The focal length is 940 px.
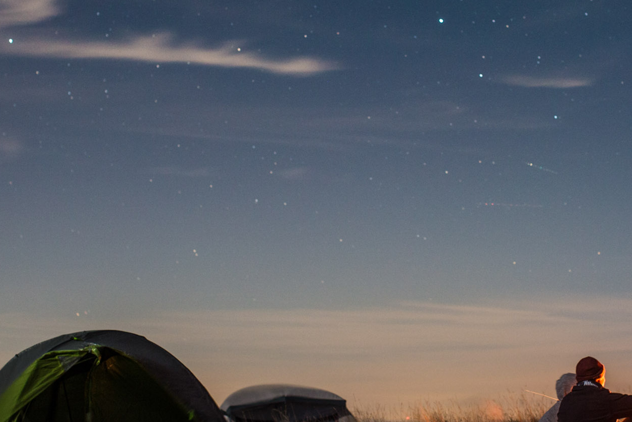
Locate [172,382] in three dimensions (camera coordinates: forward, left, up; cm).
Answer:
(1092, 160, -194)

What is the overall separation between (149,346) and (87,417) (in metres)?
1.01

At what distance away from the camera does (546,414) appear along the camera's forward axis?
992 centimetres

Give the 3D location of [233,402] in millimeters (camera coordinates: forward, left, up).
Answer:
(21534, 1818, -4282)

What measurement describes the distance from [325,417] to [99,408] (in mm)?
10604

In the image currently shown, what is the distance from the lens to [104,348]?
10.8m

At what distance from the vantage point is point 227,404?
21.6 m

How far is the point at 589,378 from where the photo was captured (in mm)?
9171

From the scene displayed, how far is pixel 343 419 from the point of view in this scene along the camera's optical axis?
20.9 m

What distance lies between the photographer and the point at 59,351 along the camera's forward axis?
10.8 meters

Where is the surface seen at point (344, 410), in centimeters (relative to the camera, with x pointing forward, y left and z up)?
(2205, -68, -462)

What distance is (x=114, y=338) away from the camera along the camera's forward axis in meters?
11.0

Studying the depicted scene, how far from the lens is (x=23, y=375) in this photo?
1061 centimetres

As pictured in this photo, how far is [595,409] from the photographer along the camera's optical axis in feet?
29.5
